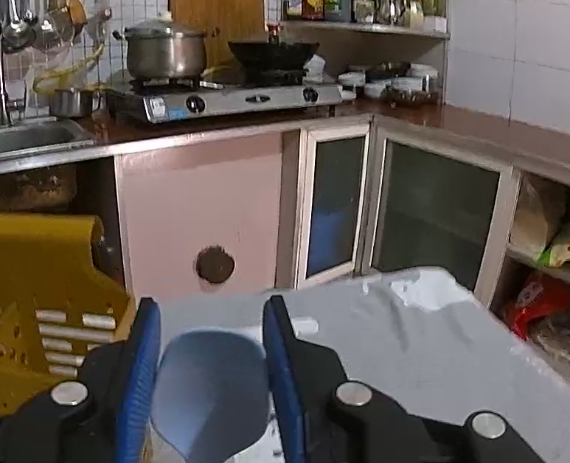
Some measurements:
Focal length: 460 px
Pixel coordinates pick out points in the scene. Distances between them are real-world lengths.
- d(the spot at pixel <129, 304>, the spot at pixel <359, 397>): 17 cm
- measured depth of the spot at pixel <540, 419>: 30 cm
- measured depth of the spot at pixel <359, 397>: 8 cm
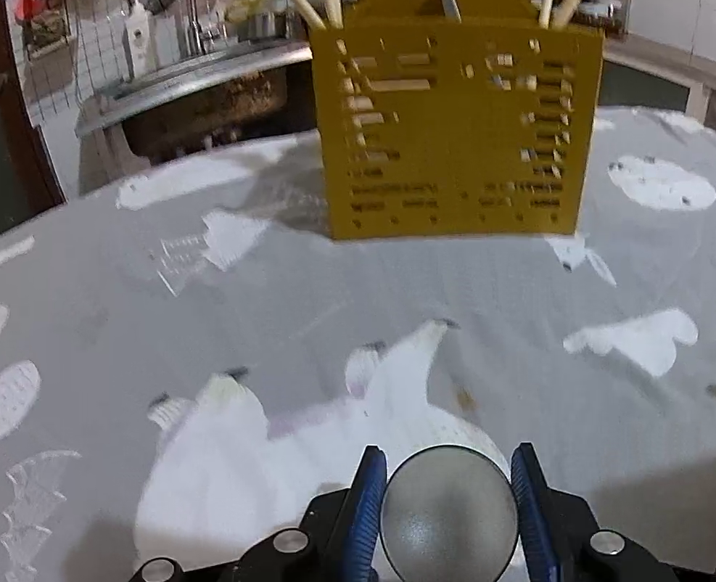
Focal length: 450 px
- d(the spot at pixel <491, 285>, the spot at pixel <221, 511>): 17 cm
- measured depth of the spot at pixel <491, 285>: 22 cm
- measured depth of the spot at pixel <221, 511>: 15 cm
